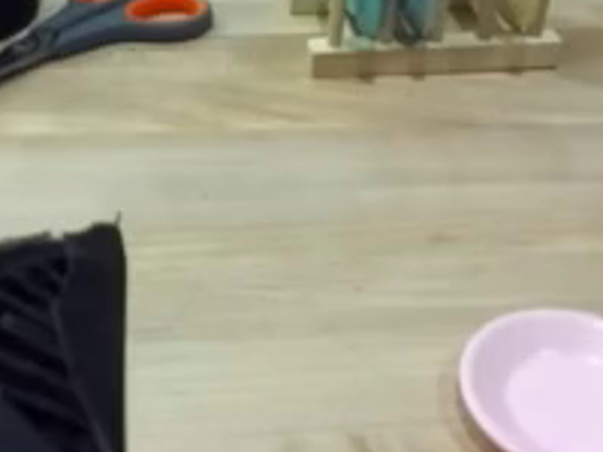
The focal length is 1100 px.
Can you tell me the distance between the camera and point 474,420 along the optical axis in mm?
380

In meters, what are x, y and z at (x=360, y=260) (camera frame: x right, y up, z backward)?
(0.023, -0.014, -0.453)

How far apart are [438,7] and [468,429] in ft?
0.75

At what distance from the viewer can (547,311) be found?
42.1 cm

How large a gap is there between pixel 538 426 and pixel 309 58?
0.25m

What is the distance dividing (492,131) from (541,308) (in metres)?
0.12

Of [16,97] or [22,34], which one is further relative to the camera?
[22,34]

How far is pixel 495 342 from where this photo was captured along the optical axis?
0.41 metres

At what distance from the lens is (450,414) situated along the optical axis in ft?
1.29

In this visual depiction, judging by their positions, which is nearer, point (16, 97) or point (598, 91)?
point (16, 97)

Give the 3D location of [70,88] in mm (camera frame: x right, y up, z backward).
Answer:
(-114, 68, -533)

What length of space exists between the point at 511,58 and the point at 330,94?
95 millimetres

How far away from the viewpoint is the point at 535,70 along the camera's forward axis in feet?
1.89

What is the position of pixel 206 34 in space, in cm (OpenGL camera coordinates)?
(-5.1, 10.3, -58.5)

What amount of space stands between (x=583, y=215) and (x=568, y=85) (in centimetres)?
10.4

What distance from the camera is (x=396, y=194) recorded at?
1.604 feet

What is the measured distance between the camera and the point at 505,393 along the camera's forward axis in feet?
1.30

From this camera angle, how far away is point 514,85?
565 mm

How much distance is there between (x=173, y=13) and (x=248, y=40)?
0.04 metres

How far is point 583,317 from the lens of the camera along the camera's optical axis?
0.42m
